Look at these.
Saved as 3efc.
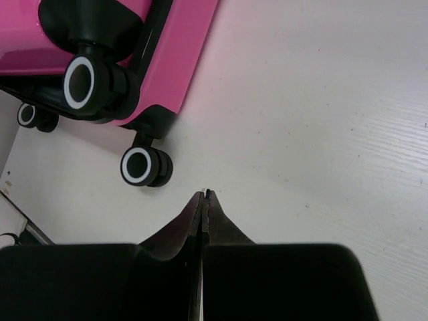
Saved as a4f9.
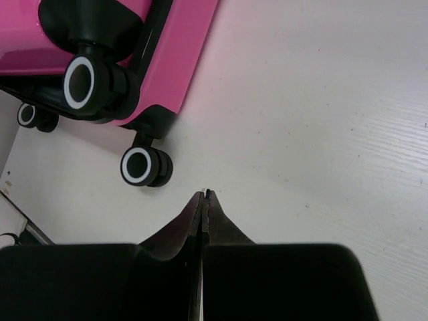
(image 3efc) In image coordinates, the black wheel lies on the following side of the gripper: left.
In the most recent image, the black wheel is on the left.
